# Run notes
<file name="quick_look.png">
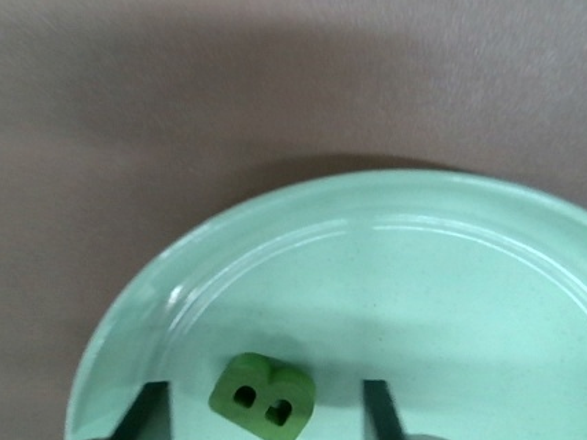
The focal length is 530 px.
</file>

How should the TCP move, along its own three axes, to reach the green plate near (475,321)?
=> 0.064 meters to the right / 0.026 meters up / 0.001 meters forward
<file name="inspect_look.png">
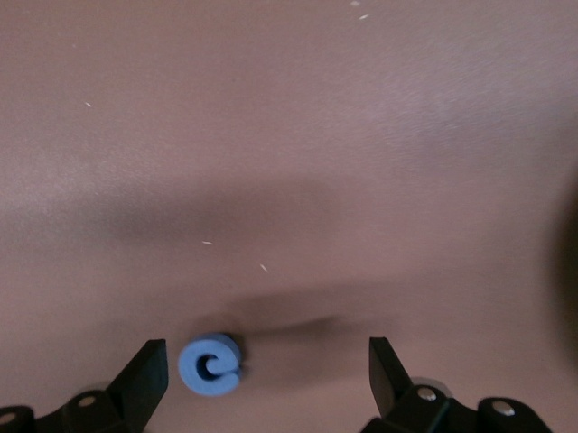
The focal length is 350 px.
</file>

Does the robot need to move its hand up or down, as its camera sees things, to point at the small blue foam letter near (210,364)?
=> Down
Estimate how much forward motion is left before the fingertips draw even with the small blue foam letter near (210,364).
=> Roughly 0.015 meters
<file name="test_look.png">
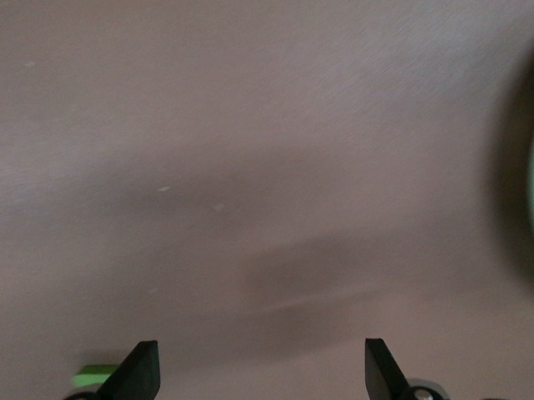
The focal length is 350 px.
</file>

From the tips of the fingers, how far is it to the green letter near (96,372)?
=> Roughly 0.119 meters
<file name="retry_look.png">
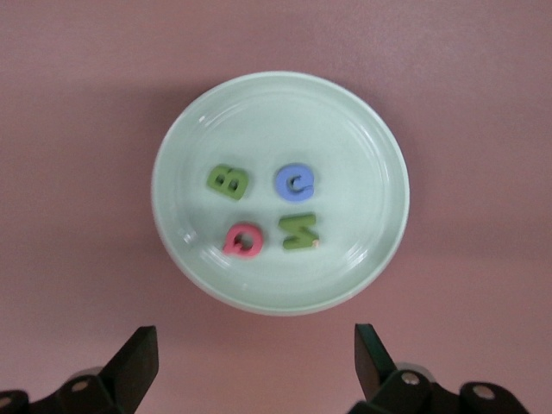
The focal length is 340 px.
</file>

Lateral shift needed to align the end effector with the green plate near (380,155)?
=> 0.089 meters to the right
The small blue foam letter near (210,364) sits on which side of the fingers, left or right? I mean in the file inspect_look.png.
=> Left
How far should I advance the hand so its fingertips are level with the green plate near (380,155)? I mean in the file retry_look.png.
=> Roughly 0.097 meters
